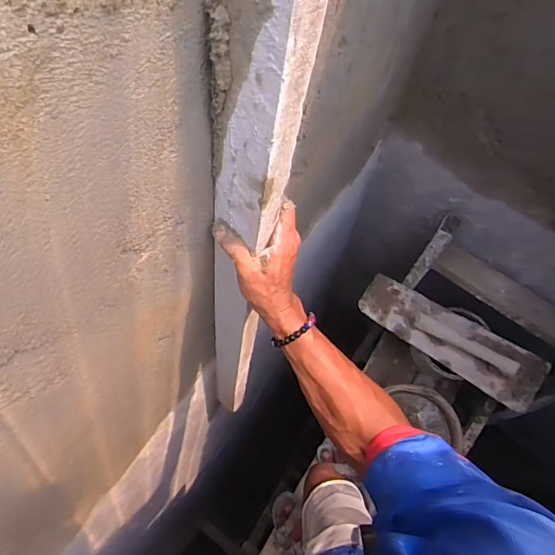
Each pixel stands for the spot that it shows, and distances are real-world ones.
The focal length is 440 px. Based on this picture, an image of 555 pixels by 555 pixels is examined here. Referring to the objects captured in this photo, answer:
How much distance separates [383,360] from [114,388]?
40.60 inches

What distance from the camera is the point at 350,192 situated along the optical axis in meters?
1.234

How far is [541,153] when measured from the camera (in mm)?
752

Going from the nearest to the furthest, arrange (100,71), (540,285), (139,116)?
(100,71), (139,116), (540,285)

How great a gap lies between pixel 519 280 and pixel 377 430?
0.802 meters

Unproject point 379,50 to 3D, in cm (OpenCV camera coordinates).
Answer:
(14.2, -31.8, 60.8)

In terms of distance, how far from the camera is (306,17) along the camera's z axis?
0.252m

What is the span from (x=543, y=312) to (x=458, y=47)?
70.1 centimetres

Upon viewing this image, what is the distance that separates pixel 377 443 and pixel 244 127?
359 millimetres

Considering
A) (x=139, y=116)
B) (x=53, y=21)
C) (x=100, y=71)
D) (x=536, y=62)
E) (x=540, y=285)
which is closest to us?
(x=53, y=21)

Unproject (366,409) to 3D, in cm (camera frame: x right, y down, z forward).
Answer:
(9.9, 14.6, 49.1)

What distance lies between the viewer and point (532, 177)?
0.811 metres

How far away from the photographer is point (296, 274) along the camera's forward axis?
1.652 meters

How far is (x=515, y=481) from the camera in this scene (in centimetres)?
209.3

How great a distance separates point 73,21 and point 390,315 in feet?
3.607

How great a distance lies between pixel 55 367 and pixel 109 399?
173 millimetres

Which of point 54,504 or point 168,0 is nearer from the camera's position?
point 168,0

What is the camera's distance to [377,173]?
1124mm

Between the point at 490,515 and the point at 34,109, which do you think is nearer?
the point at 34,109

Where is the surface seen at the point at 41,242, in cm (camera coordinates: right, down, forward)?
(-14.6, -2.1, 26.8)

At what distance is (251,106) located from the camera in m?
0.307

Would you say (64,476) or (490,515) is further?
(64,476)

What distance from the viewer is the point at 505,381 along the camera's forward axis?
1.139m
